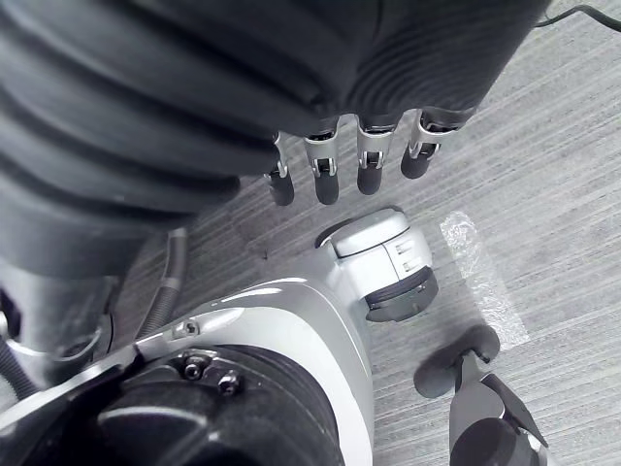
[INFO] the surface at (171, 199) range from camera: 6.5 centimeters
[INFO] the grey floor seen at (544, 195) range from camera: 53.8 centimeters
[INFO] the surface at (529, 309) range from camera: 56.8 centimeters
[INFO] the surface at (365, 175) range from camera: 19.7 centimeters
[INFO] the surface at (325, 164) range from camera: 16.3 centimeters
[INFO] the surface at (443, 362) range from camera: 61.8 centimeters
